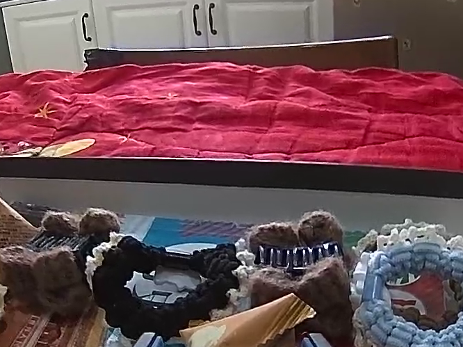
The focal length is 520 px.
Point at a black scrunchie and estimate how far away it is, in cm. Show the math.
Pixel: (126, 313)
Opposite edges: (92, 284), (227, 295)
Apparent span = √((227 − 92)² + (295 − 284)²) = 135 px
Real span ≈ 5.7 cm
Distance from the camera = focal length × real span ÷ apparent span = 520 × 5.7 ÷ 135 = 22.0 cm
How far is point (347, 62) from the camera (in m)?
0.651
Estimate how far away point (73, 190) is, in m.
0.309
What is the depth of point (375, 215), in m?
0.269
